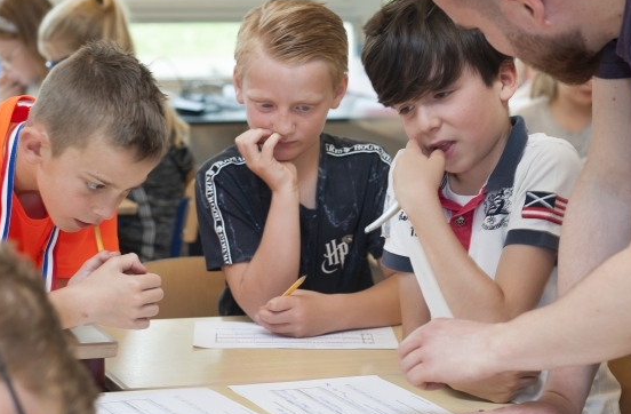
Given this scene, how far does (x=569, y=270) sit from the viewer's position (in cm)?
129

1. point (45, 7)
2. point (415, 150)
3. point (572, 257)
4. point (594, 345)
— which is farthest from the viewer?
point (45, 7)

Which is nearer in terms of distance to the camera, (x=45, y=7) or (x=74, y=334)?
(x=74, y=334)

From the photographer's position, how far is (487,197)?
1564 mm

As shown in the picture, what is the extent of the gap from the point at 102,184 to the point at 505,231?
63 centimetres

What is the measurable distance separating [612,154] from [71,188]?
799 millimetres

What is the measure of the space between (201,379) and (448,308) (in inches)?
14.8

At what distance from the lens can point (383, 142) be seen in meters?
4.12

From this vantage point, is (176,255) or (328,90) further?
(176,255)

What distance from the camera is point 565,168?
1.52 meters

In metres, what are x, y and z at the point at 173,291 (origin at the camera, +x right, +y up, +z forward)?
(-0.28, -0.17, 1.98)

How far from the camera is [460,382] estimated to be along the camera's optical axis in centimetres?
123

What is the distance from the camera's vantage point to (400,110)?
159cm

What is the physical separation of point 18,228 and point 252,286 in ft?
1.34

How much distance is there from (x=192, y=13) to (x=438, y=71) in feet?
10.7

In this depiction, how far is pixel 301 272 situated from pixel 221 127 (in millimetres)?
2240

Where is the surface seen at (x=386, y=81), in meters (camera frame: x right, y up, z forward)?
(0.11, 0.20, 1.56)

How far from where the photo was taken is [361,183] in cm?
193

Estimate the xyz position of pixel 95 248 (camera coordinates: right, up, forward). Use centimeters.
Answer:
(-39, -7, 179)

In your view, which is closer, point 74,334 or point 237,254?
point 74,334

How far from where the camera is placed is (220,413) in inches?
50.5

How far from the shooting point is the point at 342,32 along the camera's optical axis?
1900mm

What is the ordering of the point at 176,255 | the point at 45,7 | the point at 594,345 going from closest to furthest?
1. the point at 594,345
2. the point at 176,255
3. the point at 45,7
